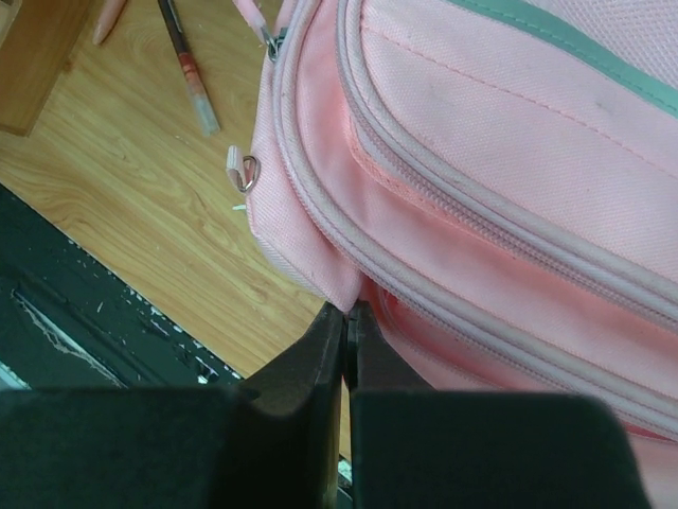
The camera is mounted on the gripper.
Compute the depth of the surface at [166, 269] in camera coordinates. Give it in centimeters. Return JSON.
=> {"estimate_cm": 35.6}
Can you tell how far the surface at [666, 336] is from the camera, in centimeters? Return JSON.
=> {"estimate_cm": 13.5}
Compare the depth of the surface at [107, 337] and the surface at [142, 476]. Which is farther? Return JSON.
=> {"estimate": "surface at [107, 337]"}
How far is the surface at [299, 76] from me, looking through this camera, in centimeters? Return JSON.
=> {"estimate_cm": 12.8}
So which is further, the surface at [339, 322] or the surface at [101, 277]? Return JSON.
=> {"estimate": "surface at [101, 277]"}
